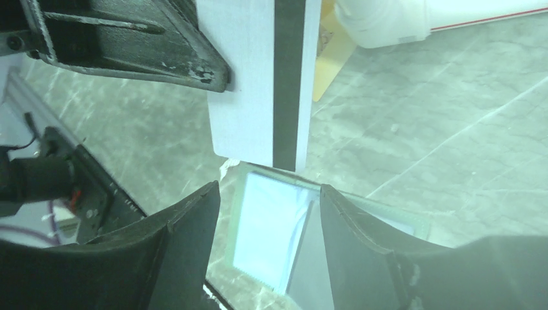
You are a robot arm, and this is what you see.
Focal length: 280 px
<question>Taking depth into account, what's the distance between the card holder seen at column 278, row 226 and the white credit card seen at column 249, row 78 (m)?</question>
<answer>0.145 m</answer>
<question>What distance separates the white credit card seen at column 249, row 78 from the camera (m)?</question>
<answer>0.129 m</answer>
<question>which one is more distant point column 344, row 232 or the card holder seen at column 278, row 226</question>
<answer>The card holder seen at column 278, row 226</answer>
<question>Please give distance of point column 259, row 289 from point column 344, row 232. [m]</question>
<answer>0.199 m</answer>
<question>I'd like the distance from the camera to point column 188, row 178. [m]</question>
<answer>0.302 m</answer>
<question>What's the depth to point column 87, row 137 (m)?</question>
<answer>0.403 m</answer>
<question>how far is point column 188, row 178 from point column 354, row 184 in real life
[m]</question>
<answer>0.178 m</answer>
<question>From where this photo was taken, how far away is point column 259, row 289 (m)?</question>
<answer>0.259 m</answer>
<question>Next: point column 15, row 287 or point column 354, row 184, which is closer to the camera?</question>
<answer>Point column 15, row 287</answer>
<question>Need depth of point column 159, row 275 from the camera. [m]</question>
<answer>0.075 m</answer>
